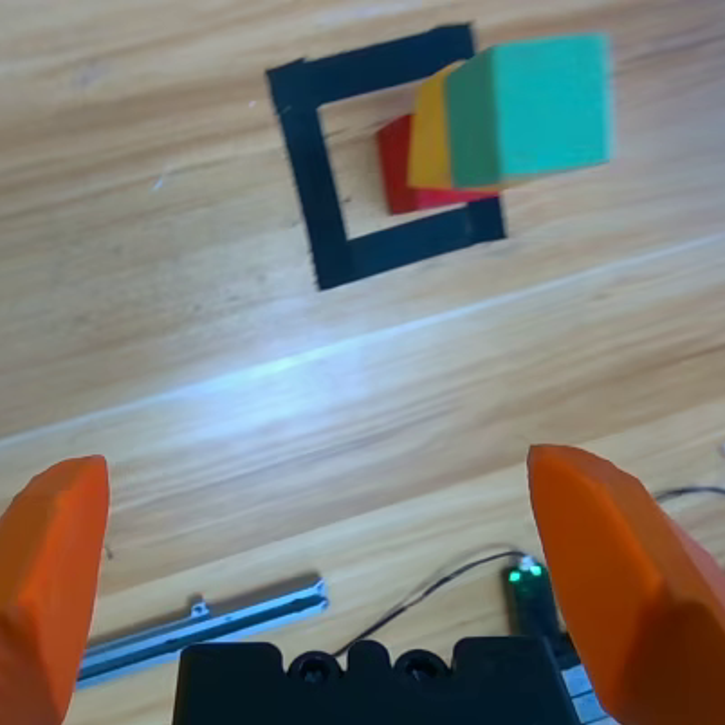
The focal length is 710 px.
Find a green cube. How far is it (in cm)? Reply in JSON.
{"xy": [527, 103], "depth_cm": 22.7}
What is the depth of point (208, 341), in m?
0.34
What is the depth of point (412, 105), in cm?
33.6
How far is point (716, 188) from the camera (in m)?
0.37
